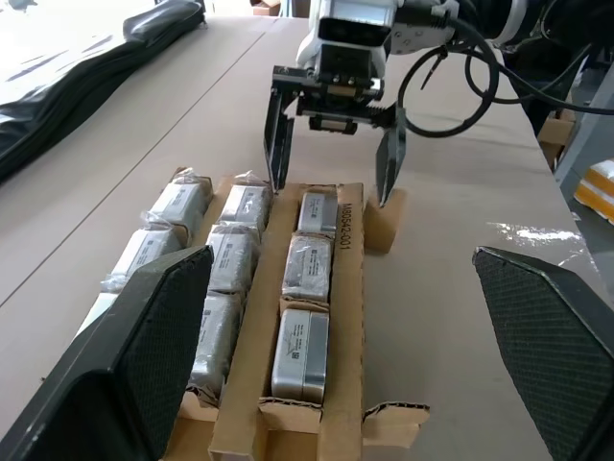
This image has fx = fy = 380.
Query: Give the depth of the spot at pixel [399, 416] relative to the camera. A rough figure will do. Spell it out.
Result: Six inches.
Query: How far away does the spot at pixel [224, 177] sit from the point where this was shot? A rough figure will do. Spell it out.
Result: Eleven inches.
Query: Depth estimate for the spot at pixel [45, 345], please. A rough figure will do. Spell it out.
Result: Eight inches.
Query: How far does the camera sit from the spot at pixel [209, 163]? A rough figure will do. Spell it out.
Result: Fourteen inches.
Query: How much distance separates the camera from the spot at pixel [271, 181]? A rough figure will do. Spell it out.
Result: Ten inches.
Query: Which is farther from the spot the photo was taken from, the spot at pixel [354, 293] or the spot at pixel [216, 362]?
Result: The spot at pixel [354, 293].
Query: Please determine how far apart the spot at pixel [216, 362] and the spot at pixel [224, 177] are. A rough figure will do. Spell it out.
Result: Six inches.
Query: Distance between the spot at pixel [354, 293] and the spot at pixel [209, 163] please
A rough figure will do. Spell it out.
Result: Nine inches.
